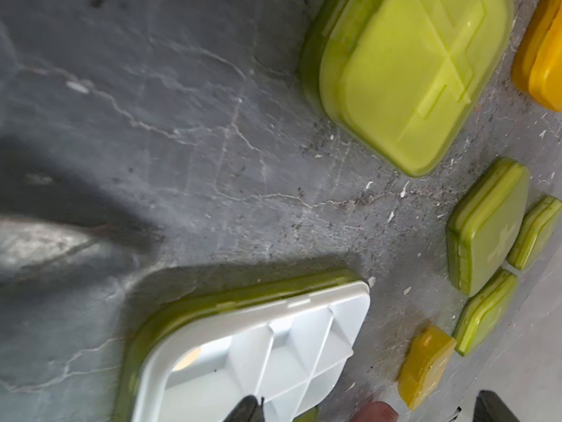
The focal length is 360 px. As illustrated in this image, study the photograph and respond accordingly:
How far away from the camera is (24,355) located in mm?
98

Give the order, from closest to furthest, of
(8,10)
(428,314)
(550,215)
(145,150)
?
(8,10)
(145,150)
(428,314)
(550,215)

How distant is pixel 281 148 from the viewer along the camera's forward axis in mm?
110

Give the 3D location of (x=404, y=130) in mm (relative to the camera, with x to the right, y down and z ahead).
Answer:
(39, -24, 107)

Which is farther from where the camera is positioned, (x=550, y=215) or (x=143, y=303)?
(x=550, y=215)

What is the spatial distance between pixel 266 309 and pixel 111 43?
8.1 cm

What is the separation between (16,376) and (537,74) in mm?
224

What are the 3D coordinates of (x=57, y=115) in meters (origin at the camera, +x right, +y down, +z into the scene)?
(-0.040, -0.016, 0.079)

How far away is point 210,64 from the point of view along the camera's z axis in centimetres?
8.8

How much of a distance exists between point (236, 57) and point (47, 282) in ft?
0.21

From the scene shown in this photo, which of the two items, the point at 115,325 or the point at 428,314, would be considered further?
the point at 428,314

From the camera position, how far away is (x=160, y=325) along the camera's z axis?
0.11 m

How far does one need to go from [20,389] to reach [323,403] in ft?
0.52

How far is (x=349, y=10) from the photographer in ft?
0.28

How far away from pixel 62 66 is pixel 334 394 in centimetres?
20.8

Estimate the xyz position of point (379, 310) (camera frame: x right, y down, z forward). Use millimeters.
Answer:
(59, 55, 203)

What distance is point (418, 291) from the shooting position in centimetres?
23.0

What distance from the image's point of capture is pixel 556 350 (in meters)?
0.59

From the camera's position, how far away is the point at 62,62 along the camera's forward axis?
0.07 metres

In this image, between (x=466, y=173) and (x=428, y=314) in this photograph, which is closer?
(x=466, y=173)

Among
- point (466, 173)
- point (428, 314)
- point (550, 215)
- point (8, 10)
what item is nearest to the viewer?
point (8, 10)

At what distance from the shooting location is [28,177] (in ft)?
0.27

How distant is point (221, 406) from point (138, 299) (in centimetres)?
5.2
